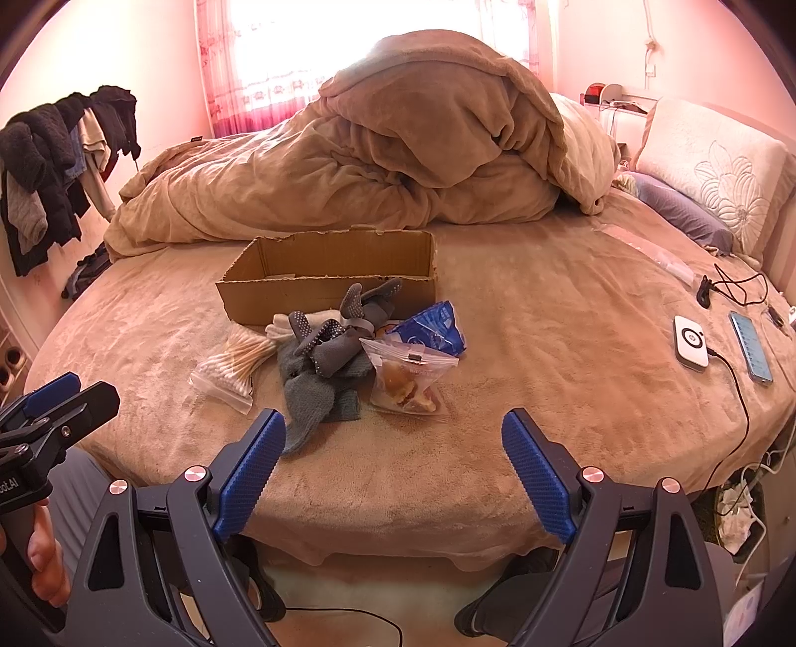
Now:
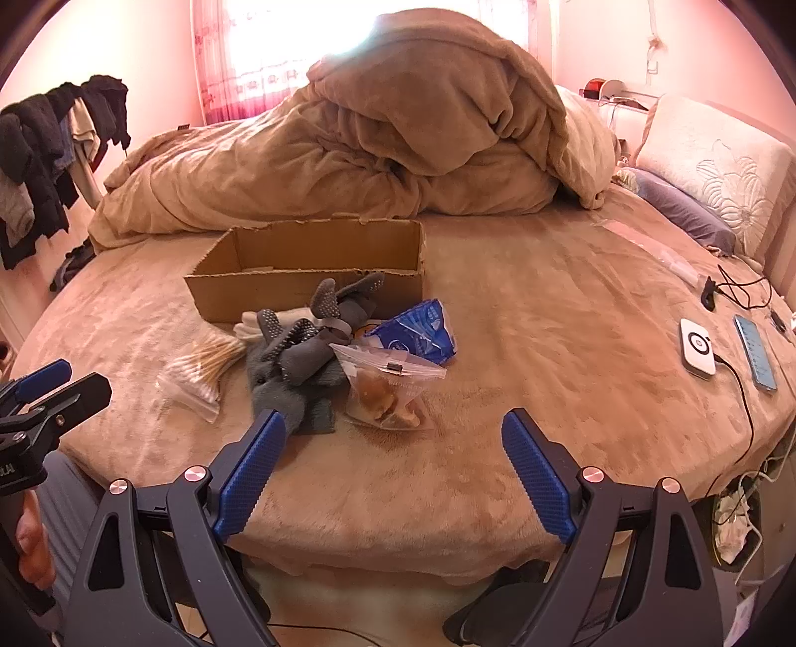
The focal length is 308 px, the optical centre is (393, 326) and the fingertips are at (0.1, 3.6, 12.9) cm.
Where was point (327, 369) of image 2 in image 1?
[354, 362]
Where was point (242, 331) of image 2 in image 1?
[273, 331]
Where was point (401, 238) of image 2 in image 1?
[414, 247]
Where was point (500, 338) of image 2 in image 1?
[504, 336]
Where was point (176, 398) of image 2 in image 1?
[210, 393]
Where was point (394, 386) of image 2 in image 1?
[414, 373]
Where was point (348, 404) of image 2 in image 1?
[373, 393]
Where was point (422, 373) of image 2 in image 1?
[438, 362]
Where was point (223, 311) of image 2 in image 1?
[253, 314]
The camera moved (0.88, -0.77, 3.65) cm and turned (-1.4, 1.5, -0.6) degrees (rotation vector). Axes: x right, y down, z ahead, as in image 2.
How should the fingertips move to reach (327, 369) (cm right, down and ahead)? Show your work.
Match in image 1: (354, 362)
Lens distortion: small
Corrected for the turn = (354, 362) rotated by (1.4, -1.5, 0.6) degrees = (346, 354)
Shift in x = 346 - 327 = 19 px
Pixels from centre = 346 - 393 = -47 px
Depth = (focal length × move right - pixels from centre × move ahead) / shift = (308 × 0.88 - (-47) × 3.65) / 19 = (271.04 - (-171.55)) / 19 = 442.59 / 19 = 23.3 cm
Right of the camera = (x - centre x) × depth / focal length = (327 - 393) × 23.3 / 308 = -5.0 cm
Down from the camera = (y - centre y) × depth / focal length = (369 - 326) × 23.3 / 308 = 3.3 cm
From the fingertips = (right, down, depth) - fingertips = (-5.0, 3.3, 23.3) - (0.1, 3.6, 12.9) = (-5.1, -0.3, 10.4) cm
Between the fingers? no
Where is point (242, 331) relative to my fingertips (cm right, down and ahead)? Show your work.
Match in image 1: (273, 331)
Lens distortion: too large to triangulate
Depth ≈ 26.7 cm
Right of the camera ≈ -14.3 cm
Down from the camera ≈ 0.4 cm
From the fingertips = (right, down, depth) - fingertips = (-14.3, 0.4, 26.7) - (0.1, 3.6, 12.9) = (-14.4, -3.2, 13.8) cm
Between the fingers? no
